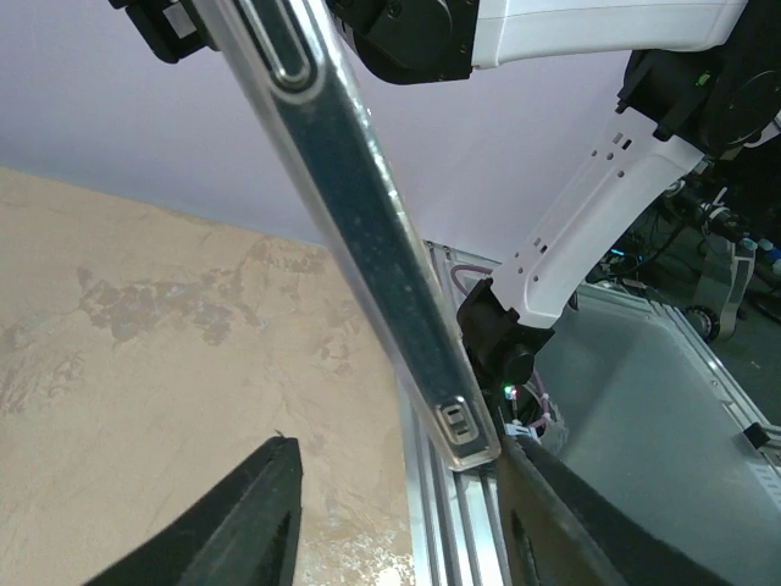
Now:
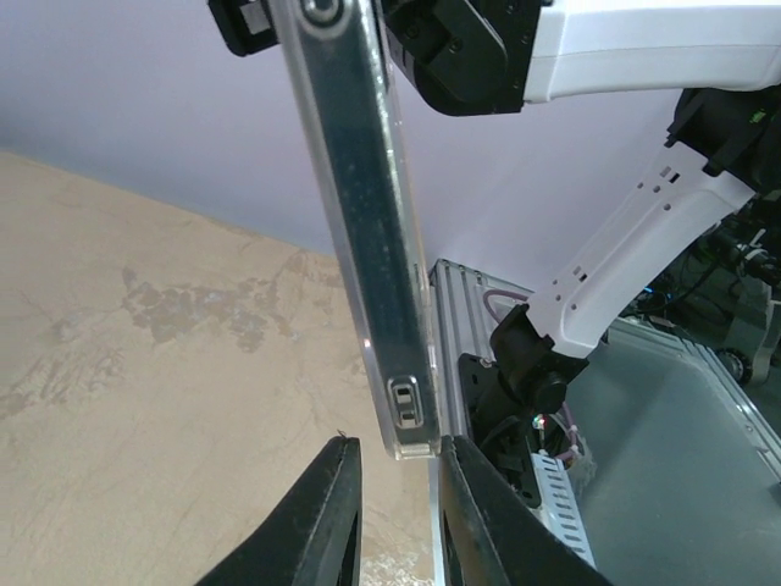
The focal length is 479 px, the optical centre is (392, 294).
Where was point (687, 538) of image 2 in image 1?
[657, 493]
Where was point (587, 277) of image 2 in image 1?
[547, 248]
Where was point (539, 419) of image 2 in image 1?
[512, 390]
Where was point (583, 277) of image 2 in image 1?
[544, 248]
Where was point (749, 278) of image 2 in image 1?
[714, 237]
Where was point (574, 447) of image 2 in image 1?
[546, 414]
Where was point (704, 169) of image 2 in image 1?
[655, 133]
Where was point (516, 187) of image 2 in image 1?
[479, 160]
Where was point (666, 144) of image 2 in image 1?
[617, 110]
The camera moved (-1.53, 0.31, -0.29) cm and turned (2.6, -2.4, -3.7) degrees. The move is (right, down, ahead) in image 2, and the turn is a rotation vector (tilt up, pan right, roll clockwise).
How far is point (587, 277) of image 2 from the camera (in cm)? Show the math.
Match in image 1: (547, 248)
Lens distortion: small
With the camera's turn undone = (547, 248) rotated by (-2.6, 2.4, 3.7) degrees = (571, 280)
Parallax in x = 571 - 587 = -16 px
Pixels from centre = 571 - 392 = 179 px
Depth = (focal length · move right - pixels from centre · move ahead) / parallax = (479 · (-1.53) - 179 · (-0.29)) / (-16) = (-732.87 - (-51.91)) / (-16) = -680.96 / (-16) = 42.6 cm
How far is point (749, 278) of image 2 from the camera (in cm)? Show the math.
Match in image 1: (714, 237)
Lens distortion: small
With the camera's turn undone = (714, 237) rotated by (-2.6, 2.4, 3.7) degrees = (745, 280)
Parallax in x = 745 - 749 = -4 px, too small to triangulate
Estimated depth ≈ 160.5 cm
